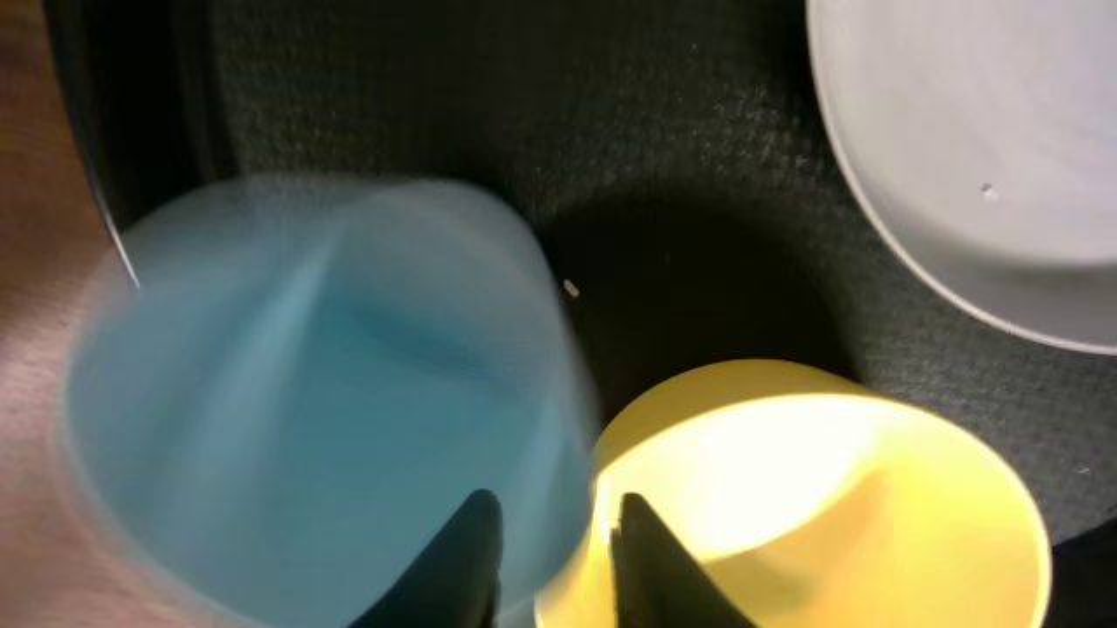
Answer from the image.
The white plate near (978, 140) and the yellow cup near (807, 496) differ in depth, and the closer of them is the white plate.
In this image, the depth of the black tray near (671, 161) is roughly 0.147 m.
